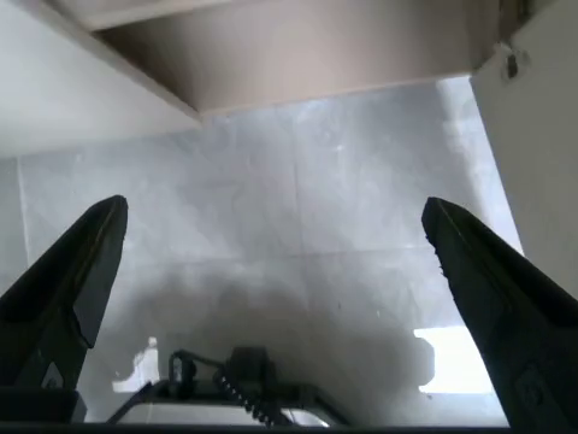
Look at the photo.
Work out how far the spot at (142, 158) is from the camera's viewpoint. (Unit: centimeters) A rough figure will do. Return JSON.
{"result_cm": 74}
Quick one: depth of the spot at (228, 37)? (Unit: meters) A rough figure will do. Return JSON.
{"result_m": 0.60}
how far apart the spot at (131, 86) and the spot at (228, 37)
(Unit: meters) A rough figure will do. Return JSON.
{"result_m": 0.29}
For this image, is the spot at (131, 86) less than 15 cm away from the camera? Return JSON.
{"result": false}
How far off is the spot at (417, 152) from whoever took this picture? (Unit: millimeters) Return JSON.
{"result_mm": 691}
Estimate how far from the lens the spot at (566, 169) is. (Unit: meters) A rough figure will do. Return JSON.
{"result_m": 0.42}
